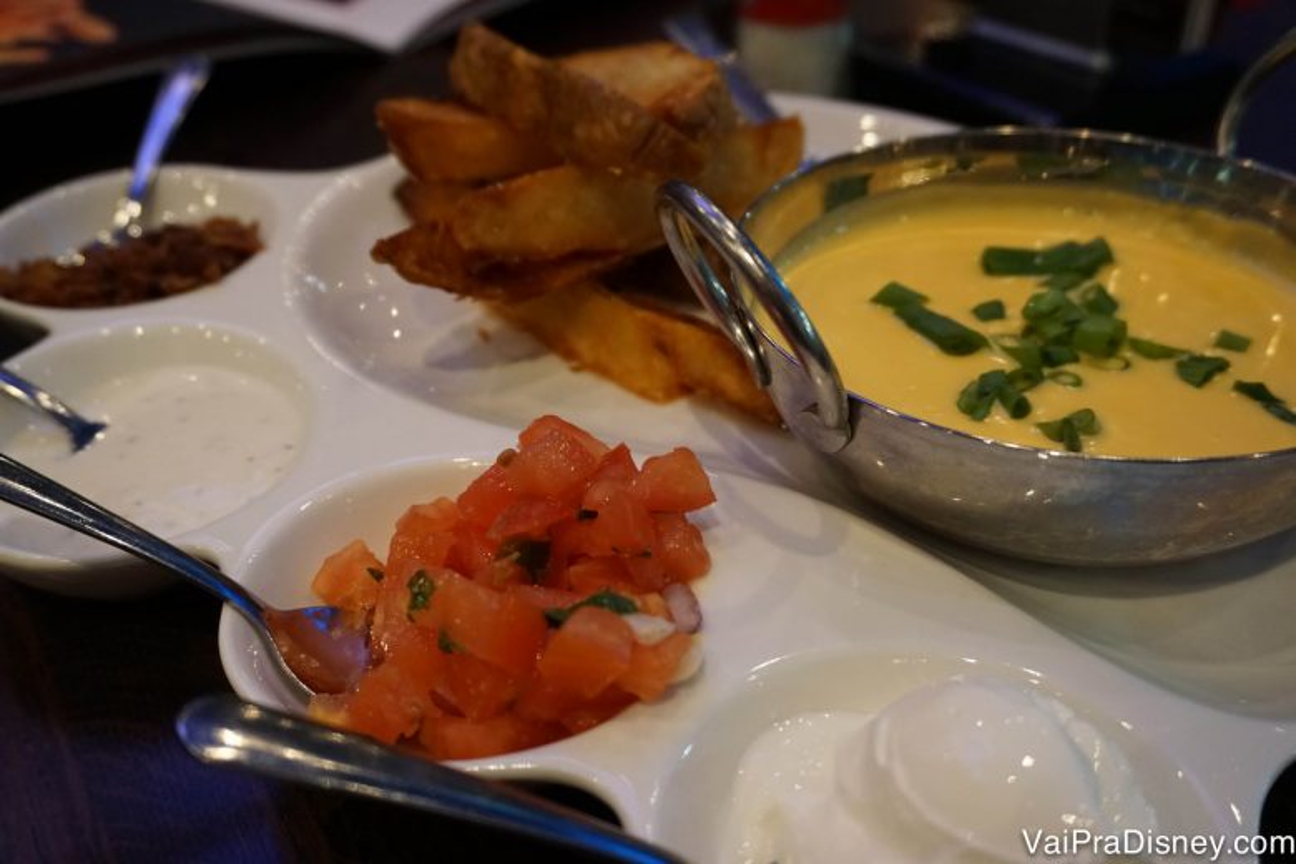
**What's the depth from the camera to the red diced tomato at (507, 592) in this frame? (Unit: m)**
About 0.262 m.

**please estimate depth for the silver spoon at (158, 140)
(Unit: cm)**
About 43.0 cm.

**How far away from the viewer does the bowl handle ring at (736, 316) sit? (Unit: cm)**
About 29.1 cm.

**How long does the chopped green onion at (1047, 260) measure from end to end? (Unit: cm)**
About 3.0 cm.

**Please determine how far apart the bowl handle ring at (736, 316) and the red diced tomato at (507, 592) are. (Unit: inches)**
About 2.8 in.

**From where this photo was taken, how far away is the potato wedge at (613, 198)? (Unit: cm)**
About 33.3 cm.

